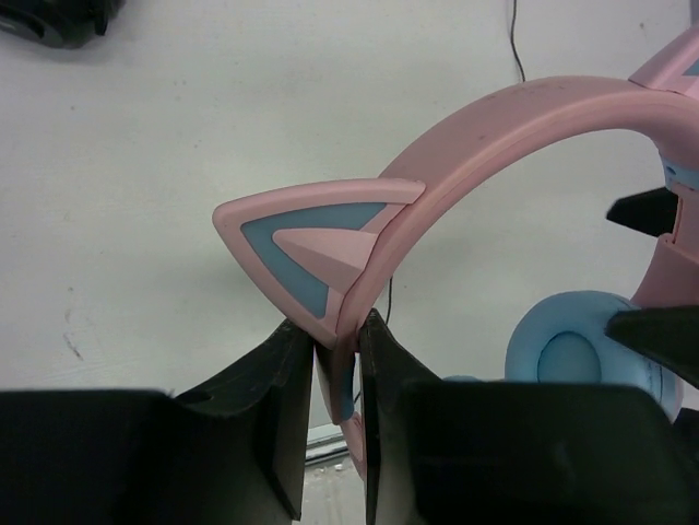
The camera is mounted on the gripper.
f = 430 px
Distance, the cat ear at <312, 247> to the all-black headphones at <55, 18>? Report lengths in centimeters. About 33.4cm, straight-line.
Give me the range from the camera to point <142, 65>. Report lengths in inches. Close to 14.8in.
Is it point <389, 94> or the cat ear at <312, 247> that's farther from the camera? Farther: point <389, 94>
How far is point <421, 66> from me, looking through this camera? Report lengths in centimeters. 47.3cm.
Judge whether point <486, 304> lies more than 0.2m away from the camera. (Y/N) Y
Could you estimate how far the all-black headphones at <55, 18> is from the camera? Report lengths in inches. 12.0in or so.
